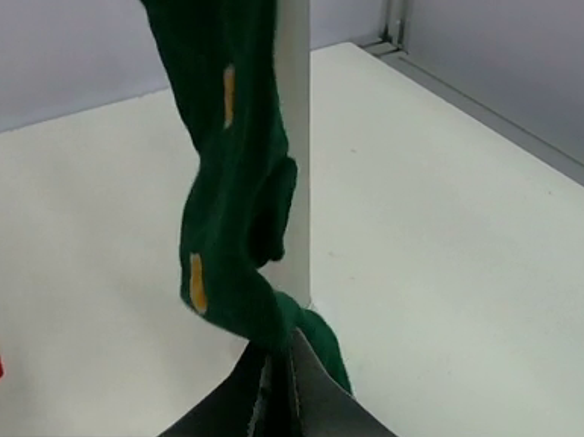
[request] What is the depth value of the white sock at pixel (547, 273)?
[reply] This photo doesn't show any white sock.
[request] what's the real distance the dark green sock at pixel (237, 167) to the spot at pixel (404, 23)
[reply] I'd say 28.3 inches.
